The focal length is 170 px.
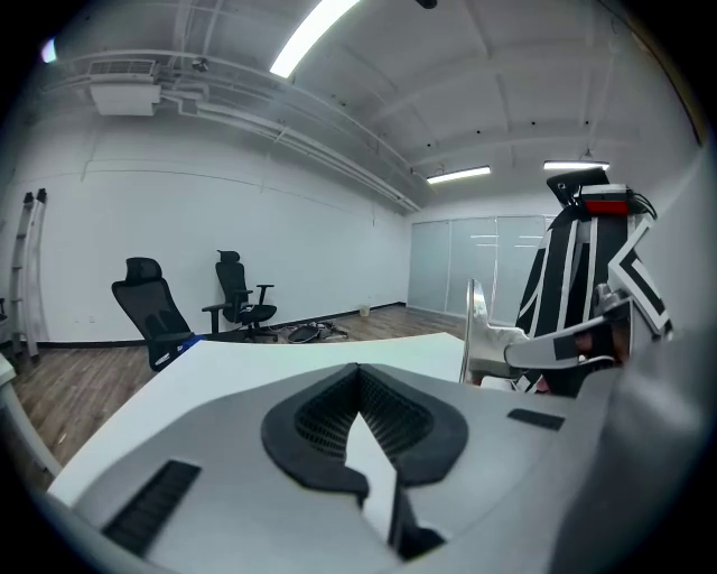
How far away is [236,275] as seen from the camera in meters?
1.84

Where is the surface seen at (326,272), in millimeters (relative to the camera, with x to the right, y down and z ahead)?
(-533, -201, 2962)

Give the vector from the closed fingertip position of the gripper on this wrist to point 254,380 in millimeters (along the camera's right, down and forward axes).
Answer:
(-224, 152, 190)

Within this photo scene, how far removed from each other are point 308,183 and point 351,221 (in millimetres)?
1094

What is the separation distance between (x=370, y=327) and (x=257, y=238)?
88.70 inches

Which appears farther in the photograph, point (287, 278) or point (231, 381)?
point (287, 278)

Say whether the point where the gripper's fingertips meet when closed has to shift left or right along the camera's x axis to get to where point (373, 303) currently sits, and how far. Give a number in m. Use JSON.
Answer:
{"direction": "right", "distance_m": 0.392}

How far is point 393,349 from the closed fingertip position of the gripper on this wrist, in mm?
437

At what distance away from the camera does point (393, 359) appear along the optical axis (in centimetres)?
44.5

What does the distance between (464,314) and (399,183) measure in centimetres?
357.5

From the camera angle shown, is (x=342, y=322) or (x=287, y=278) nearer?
(x=287, y=278)

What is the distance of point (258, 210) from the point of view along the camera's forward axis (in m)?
2.02

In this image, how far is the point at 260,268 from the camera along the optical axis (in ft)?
7.11

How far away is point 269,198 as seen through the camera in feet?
6.90

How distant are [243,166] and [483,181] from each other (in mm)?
4773

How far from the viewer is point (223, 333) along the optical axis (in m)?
1.10

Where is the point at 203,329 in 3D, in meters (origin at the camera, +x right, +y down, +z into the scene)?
(-1.923, 0.563, 1.659)

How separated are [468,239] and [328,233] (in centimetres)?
315.9

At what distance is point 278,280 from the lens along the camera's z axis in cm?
236.8

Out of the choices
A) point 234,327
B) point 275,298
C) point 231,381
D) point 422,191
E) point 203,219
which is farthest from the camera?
point 422,191

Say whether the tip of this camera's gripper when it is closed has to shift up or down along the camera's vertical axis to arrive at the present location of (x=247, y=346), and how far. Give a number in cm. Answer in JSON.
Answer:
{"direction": "down", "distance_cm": 13.0}

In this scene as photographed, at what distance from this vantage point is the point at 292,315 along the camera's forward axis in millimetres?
2592

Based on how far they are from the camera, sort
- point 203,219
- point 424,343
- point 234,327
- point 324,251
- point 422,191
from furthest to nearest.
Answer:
point 422,191, point 324,251, point 234,327, point 203,219, point 424,343

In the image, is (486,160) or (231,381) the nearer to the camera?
(231,381)

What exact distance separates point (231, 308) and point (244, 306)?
259 mm

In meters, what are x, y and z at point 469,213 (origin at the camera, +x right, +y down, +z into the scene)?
(2.684, -1.679, 3.410)

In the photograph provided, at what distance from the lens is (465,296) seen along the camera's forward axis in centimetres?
357.0
